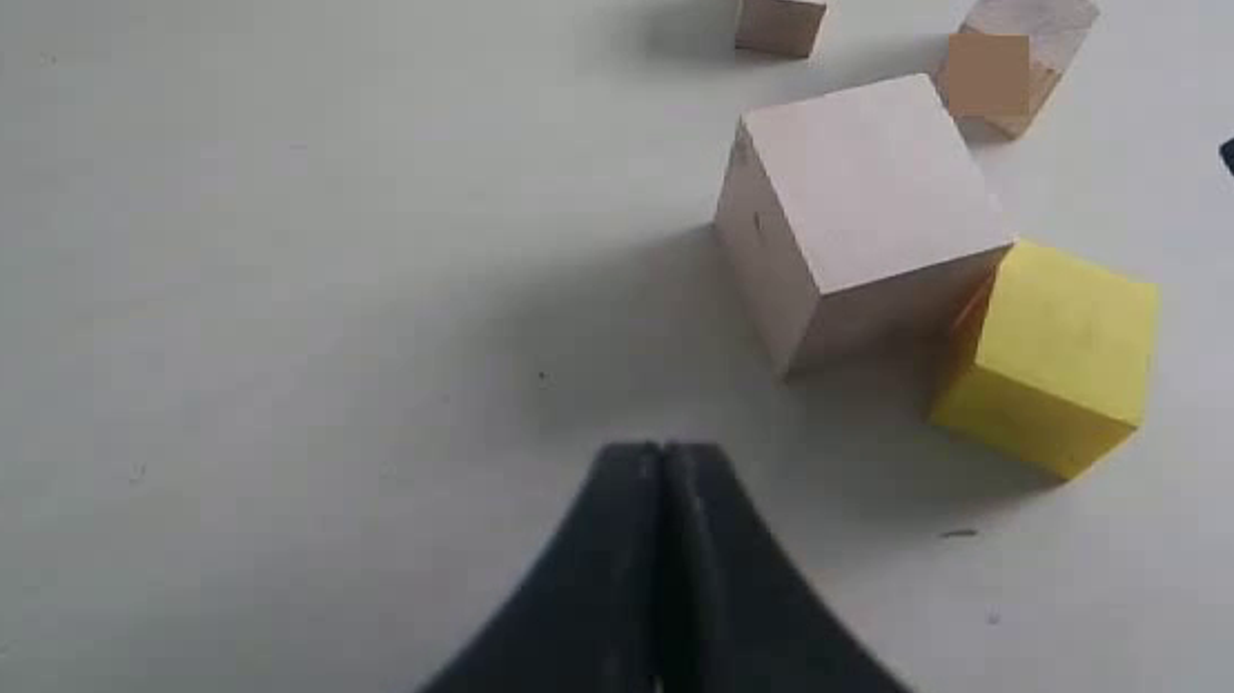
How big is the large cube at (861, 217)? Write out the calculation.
Real size: about 10.6 cm
Edges: (729, 252), (986, 186)
Size in the image = sqrt((986 - 729)^2 + (252 - 186)^2) = 265 px
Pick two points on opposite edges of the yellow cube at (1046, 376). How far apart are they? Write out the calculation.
Real size: about 8.0 cm
Edges: (1018, 456), (1087, 263)
Size in the image = sqrt((1087 - 1018)^2 + (456 - 263)^2) = 205 px
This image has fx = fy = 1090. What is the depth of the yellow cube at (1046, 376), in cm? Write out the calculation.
Distance = focal length * real size / size in the image = 1090 * 8.0 / 205 = 42.5 cm
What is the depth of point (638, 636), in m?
0.080
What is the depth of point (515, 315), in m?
0.448
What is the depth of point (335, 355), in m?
0.432
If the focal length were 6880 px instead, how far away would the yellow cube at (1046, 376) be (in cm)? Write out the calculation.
Distance = focal length * real size / size in the image = 6880 * 8.0 / 205 = 268.5 cm
